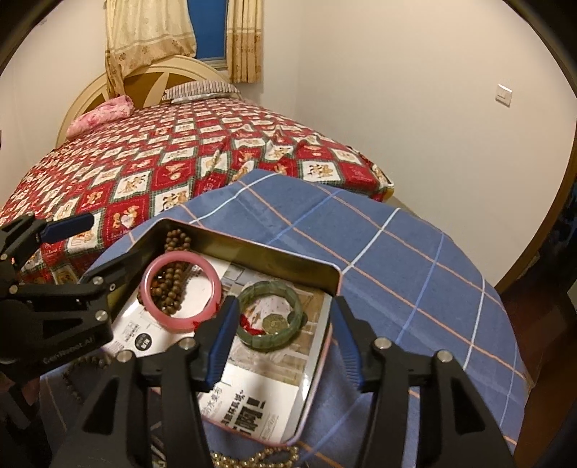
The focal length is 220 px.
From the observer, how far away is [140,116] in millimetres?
1109

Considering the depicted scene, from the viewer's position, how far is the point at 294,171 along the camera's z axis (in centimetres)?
42.0

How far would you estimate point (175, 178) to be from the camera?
37.3cm

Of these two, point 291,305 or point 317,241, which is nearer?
point 291,305

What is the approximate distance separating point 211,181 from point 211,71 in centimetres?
195.0

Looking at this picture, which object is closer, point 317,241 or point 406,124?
point 317,241

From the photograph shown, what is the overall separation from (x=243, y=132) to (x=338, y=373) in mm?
645

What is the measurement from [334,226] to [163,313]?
0.23 m

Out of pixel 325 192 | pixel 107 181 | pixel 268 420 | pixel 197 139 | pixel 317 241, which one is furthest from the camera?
pixel 197 139

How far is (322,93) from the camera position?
1.62 meters

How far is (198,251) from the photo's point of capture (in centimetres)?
24.4

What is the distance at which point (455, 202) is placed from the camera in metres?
0.94

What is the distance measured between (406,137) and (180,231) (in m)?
1.41

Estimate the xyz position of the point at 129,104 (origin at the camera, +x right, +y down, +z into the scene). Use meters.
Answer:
(-1.310, -1.225, 1.267)

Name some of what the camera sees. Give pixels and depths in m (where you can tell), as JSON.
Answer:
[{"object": "tin", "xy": [252, 252], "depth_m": 0.211}, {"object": "green bracelet", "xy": [271, 314]}]

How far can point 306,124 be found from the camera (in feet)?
6.61

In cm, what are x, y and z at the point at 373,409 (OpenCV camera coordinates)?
(2.8, 5.0, 4.9)

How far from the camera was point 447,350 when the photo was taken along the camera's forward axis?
165 millimetres
